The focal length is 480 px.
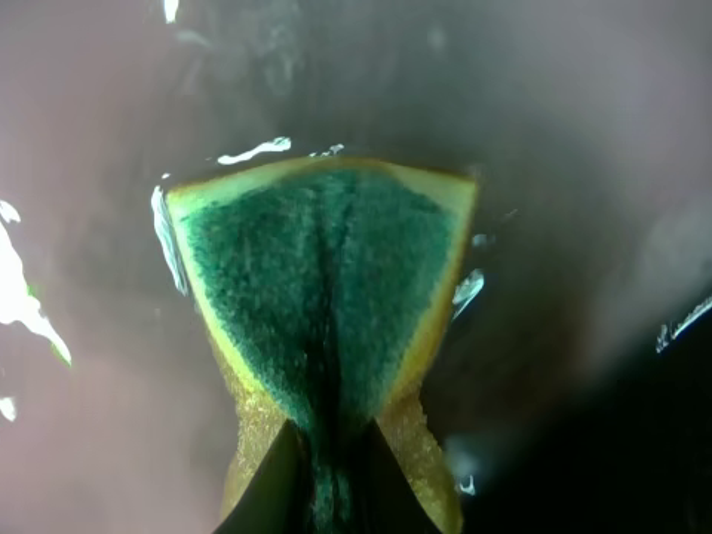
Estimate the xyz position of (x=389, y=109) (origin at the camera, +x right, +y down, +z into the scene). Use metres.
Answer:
(0.006, -0.031, 0.095)

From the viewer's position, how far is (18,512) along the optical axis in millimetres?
121

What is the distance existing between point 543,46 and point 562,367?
2.82 inches

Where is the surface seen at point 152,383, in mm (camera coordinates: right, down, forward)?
(-48, 28, 111)

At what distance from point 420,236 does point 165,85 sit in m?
0.06

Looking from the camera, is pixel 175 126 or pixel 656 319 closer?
pixel 175 126

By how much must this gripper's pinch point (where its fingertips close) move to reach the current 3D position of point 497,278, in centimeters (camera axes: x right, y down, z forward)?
(3.7, -3.1, 1.3)

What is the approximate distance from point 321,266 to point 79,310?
0.206 feet

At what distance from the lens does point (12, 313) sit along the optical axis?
10.3cm

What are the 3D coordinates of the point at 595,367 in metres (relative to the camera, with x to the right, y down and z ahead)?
(0.057, 0.024, 0.118)

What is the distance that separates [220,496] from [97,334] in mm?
53

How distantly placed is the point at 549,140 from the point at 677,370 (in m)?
0.06

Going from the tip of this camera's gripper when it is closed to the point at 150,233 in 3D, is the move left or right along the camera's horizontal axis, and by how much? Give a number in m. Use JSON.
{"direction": "left", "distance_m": 0.038}

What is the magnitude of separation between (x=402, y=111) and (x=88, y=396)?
97 millimetres

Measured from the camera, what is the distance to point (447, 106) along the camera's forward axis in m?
0.10

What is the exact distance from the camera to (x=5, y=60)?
0.285ft

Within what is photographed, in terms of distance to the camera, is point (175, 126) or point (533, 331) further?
point (533, 331)

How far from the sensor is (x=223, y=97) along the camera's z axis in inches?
3.62

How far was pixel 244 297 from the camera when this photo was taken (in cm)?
7.8

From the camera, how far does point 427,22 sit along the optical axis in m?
0.09

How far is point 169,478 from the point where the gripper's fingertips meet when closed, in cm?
5.3

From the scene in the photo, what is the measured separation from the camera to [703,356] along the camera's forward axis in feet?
0.36

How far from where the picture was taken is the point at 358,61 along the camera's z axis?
9.2 cm

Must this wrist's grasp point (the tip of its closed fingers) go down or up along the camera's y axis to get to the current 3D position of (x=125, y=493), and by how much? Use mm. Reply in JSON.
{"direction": "down", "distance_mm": 25}
